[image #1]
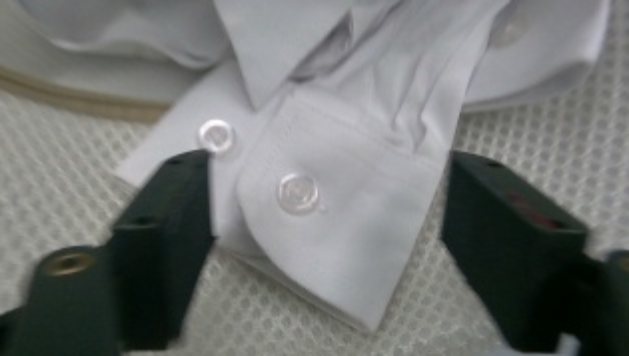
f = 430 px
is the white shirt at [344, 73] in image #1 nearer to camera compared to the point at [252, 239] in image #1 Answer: No
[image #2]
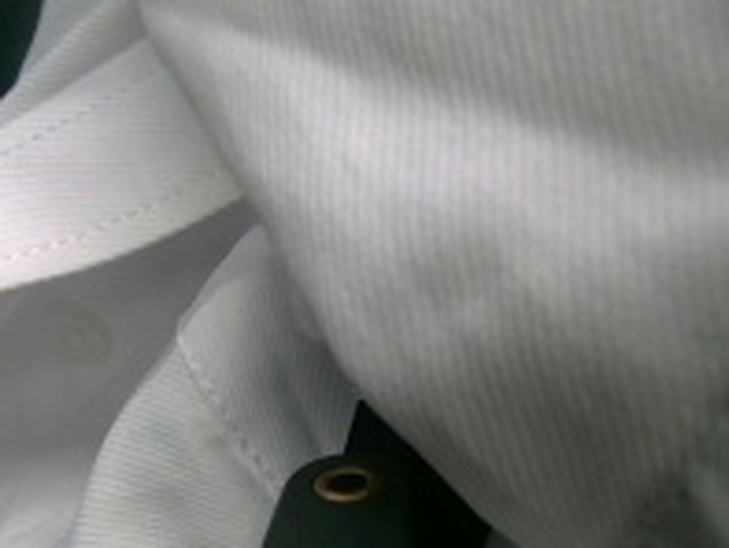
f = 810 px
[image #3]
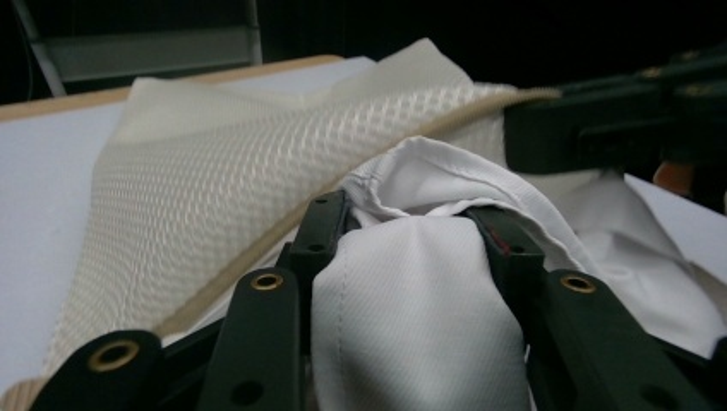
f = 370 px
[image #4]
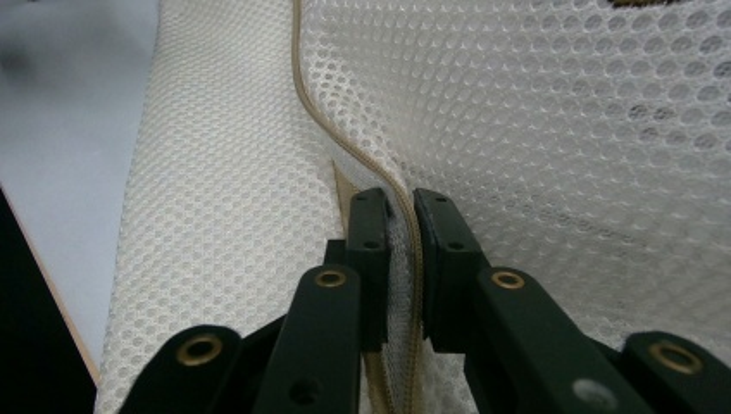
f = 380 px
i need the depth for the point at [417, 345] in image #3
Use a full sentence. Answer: The picture puts the point at [417, 345] in image #3 at a depth of 66mm.
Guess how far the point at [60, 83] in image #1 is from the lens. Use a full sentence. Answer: Looking through the camera, the point at [60, 83] in image #1 is about 147mm away.
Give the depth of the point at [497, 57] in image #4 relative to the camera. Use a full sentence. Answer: The estimated depth of the point at [497, 57] in image #4 from the camera is 88mm.
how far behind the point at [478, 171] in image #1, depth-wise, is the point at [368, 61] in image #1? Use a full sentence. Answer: The point at [368, 61] in image #1 is farther from the camera than the point at [478, 171] in image #1 by 71mm.
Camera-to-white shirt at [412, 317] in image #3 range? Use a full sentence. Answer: The estimated depth of the white shirt at [412, 317] in image #3 from the camera is 70mm.
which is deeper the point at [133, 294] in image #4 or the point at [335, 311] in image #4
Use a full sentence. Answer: Comparing the point at [133, 294] in image #4 with the point at [335, 311] in image #4, the object at greater depth is the point at [133, 294] in image #4.
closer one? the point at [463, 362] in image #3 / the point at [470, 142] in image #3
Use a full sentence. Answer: Looking at the point at [463, 362] in image #3 and the point at [470, 142] in image #3, what sits nearer the lens is the point at [463, 362] in image #3.
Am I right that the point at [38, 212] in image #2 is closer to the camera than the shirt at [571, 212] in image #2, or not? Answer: No
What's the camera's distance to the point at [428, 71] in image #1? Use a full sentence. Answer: The camera sees the point at [428, 71] in image #1 at a depth of 163mm.
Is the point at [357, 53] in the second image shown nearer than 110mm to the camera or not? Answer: Yes
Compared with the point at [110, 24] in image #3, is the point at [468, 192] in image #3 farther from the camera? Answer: No
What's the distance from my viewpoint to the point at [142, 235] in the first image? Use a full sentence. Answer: The range from the camera to the point at [142, 235] in the first image is 67mm.
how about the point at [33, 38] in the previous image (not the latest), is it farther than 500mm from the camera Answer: Yes
